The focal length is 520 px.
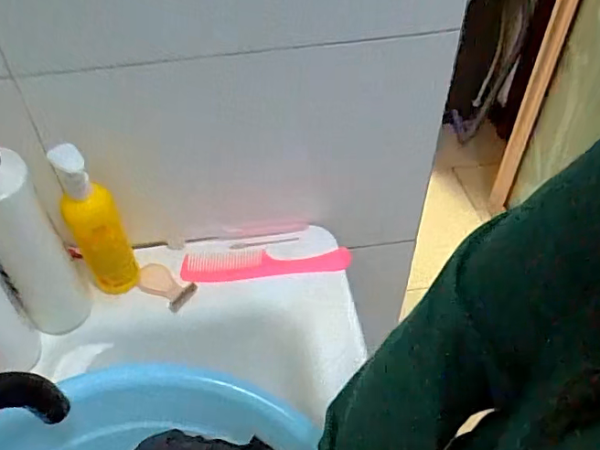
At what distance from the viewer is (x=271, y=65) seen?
560mm

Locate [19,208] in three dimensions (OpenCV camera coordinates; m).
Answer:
(-0.272, -0.016, 0.488)

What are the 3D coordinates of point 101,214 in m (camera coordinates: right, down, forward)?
(-0.216, -0.011, 0.549)

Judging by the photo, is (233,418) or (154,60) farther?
(154,60)

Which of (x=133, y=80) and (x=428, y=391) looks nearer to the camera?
(x=428, y=391)

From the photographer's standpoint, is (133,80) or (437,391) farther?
(133,80)

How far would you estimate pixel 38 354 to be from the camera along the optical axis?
22.41 inches

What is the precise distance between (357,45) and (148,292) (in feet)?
1.214

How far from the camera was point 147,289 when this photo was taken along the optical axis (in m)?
0.628

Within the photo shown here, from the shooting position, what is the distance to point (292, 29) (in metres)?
0.509

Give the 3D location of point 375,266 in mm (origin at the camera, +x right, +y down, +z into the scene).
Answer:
(109, 62, 760)

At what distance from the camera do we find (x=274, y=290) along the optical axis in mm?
626

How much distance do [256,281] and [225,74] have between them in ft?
0.795

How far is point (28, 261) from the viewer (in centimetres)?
52.3

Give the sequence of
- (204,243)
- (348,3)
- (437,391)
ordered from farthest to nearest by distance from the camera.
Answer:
(204,243) → (348,3) → (437,391)

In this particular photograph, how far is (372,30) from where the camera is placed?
530 millimetres

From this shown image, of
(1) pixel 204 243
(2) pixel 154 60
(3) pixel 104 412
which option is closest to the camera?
(3) pixel 104 412

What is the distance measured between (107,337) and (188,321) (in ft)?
0.339

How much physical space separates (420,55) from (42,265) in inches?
18.54

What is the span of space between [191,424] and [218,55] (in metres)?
0.366

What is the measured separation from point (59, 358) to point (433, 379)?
45.9 centimetres

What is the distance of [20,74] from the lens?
0.519 m

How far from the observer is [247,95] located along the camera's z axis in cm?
60.5
